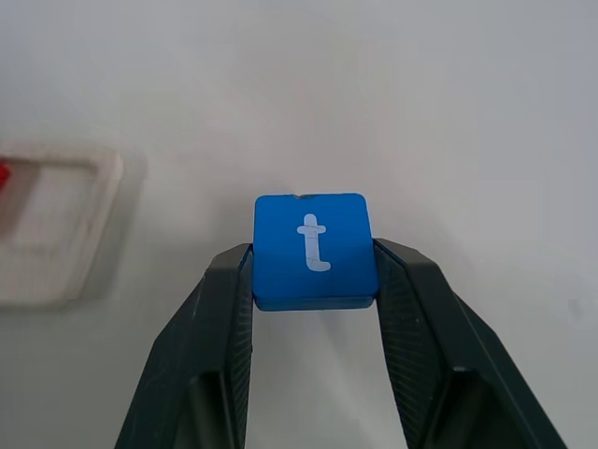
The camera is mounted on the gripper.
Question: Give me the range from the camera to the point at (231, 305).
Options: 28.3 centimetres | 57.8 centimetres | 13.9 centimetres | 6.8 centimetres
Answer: 6.8 centimetres

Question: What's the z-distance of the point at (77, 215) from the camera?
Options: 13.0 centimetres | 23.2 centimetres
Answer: 13.0 centimetres

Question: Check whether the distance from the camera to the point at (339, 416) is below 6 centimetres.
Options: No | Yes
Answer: No

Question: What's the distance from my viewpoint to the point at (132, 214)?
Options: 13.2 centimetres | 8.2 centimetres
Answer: 13.2 centimetres

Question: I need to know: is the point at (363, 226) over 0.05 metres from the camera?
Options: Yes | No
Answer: Yes

